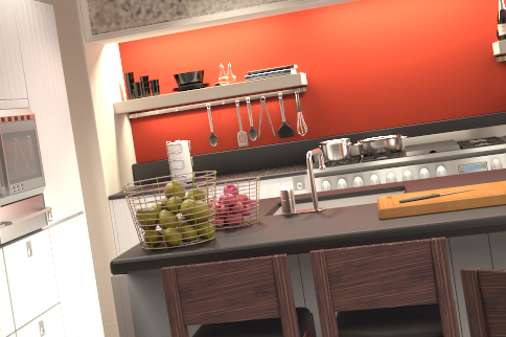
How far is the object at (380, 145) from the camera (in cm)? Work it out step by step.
Edges: (358, 149), (403, 143)
Real span ≈ 30.7 cm
Span in pixels = √((403 - 358)² + (149 - 143)²) = 45 px
Focal length ≈ 930 px
Distance from the camera = focal length · real span / span in pixels = 930 · 30.7 / 45 = 634.5 cm
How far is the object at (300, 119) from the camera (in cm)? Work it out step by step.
Edges: (297, 90), (301, 136)
Real span ≈ 33.6 cm
Span in pixels = √((301 - 297)² + (136 - 90)²) = 46 px
Distance from the camera = focal length · real span / span in pixels = 930 · 33.6 / 46 = 679.3 cm
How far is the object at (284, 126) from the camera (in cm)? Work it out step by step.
Edges: (281, 93), (281, 138)
Real span ≈ 32.9 cm
Span in pixels = 138 - 93 = 45 px
Distance from the camera = focal length · real span / span in pixels = 930 · 32.9 / 45 = 679.9 cm
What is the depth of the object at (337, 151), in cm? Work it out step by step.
Edges: (320, 146), (351, 146)
Real span ≈ 20.5 cm
Span in pixels = 351 - 320 = 31 px
Distance from the camera = focal length · real span / span in pixels = 930 · 20.5 / 31 = 615.0 cm
